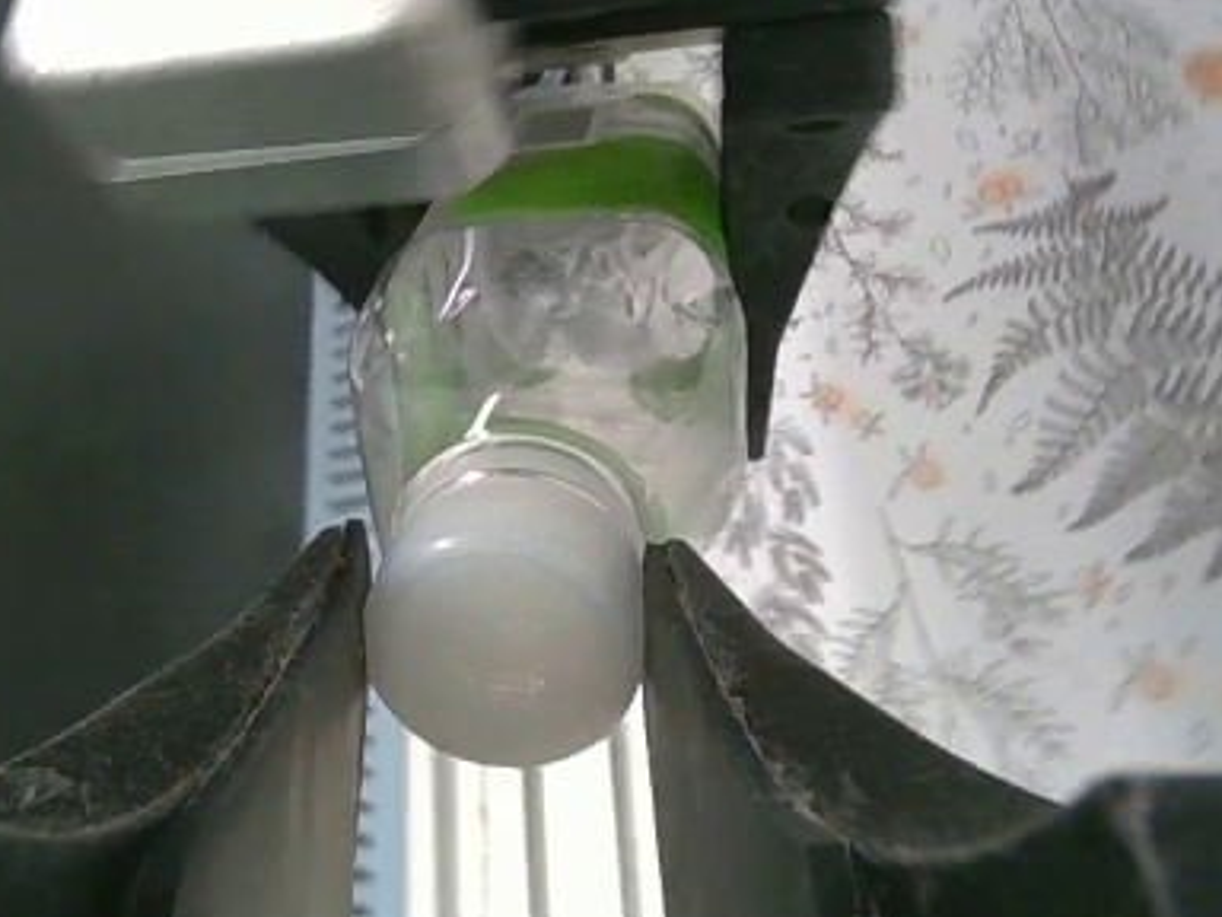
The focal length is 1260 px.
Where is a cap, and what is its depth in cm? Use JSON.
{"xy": [513, 635], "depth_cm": 13.9}
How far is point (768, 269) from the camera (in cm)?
20.4
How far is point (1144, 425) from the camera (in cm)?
38.3
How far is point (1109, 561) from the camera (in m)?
0.370
